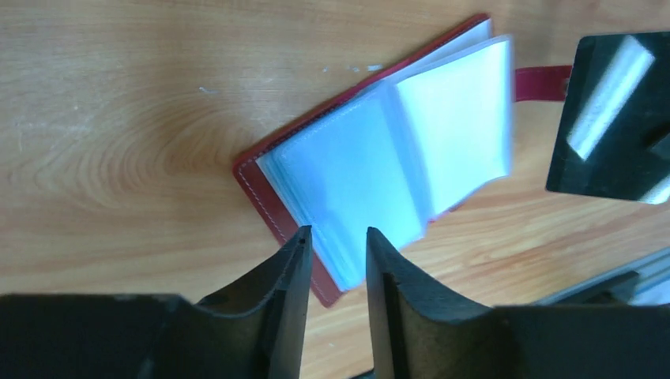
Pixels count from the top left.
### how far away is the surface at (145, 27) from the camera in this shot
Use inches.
The camera is 4.7 in from the surface at (145, 27).

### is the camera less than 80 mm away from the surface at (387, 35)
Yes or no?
no

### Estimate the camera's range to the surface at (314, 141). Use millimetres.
Around 157 mm.

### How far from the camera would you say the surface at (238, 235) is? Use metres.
Estimated at 0.165 m.

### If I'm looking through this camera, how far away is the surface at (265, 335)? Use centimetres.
I'd say 6.2 cm.

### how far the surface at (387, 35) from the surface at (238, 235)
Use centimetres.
Around 12.1 cm.

